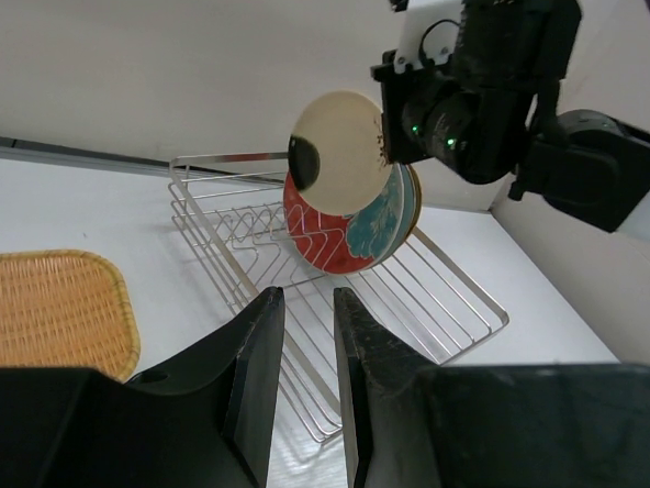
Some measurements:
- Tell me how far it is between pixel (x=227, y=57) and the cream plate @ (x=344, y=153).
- About 0.271 metres.
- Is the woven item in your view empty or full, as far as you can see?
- Empty, as far as visible
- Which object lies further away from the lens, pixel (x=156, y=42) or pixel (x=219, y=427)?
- Pixel (x=156, y=42).
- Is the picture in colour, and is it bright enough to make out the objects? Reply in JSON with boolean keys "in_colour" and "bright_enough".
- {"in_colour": true, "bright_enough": true}
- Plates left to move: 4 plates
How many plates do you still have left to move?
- I still have 4 plates left to move.
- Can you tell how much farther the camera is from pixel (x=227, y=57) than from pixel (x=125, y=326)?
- About 0.201 metres.
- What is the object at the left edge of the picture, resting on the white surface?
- It is a tan woven tray or shallow basket with rounded corners.
